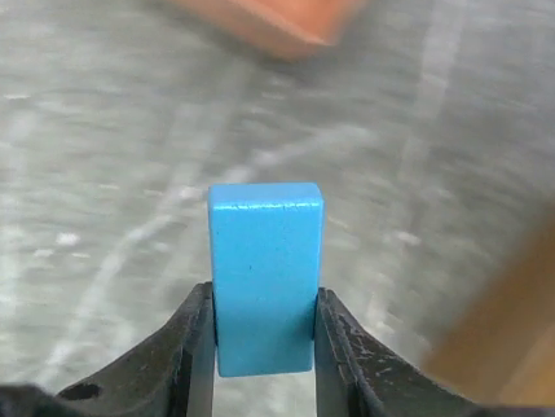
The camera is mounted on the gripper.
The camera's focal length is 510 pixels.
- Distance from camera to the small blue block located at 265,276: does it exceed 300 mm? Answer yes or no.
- no
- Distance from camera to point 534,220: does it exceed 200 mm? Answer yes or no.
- yes
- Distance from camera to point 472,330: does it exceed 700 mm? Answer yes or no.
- no
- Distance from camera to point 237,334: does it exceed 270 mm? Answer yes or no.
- no
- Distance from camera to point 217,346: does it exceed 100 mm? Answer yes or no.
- yes
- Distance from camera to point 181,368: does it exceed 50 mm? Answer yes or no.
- yes
